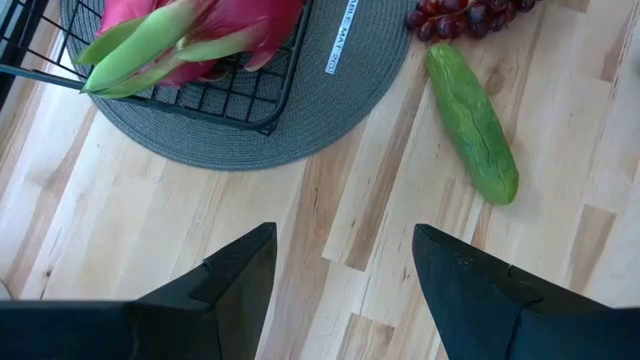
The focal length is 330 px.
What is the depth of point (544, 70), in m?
0.321
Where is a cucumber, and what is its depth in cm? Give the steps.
Position in the image: (472, 123)
Edge pixels: (435, 45), (509, 202)
Size in pixels = √((509 - 435)² + (202 - 45)²) = 174 px
Physical size ≈ 16.0 cm
Distance from the camera = focal length × physical size / size in pixels = 330 × 16.0 / 174 = 30.3 cm
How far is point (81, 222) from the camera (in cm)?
31.9
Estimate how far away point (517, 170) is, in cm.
28.6
